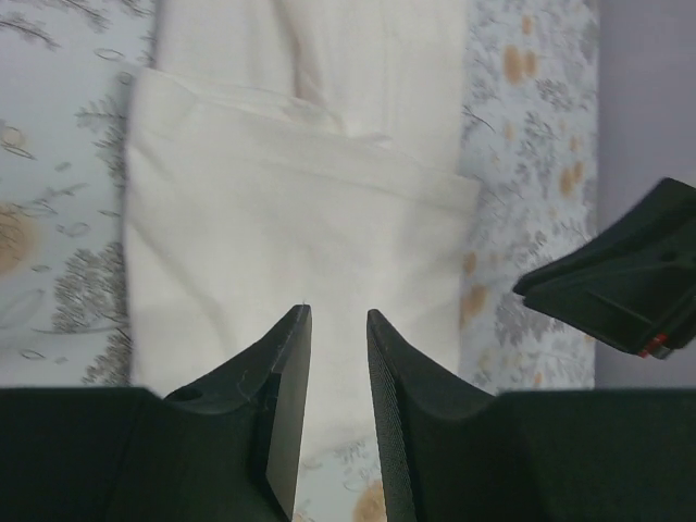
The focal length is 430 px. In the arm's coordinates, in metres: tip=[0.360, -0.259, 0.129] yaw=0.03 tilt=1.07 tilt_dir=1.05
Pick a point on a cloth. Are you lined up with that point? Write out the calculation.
Cloth: pixel (286, 187)
Spot straight below the gripper: (203, 295)
Offset right in the image ≈ 0.049 m
Offset up in the image ≈ 0.061 m
Image right, in the arm's axes = (cos(yaw), sin(yaw)) = (cos(0.03), sin(0.03)) = (1.000, 0.030)
Image up, in the arm's axes = (-sin(yaw), cos(yaw)) = (-0.030, 1.000)
Move = offset right * image right + offset up * image up = 0.049 * (1.000, 0.030) + 0.061 * (-0.030, 1.000) = (0.047, 0.062) m
Goal = tip + move = (0.360, -0.259) + (0.047, 0.062) = (0.407, -0.197) m
Length of the move = sqrt(0.047^2 + 0.062^2) = 0.078 m
Lined up (within 0.02 m)? 0.078 >= 0.02, so no
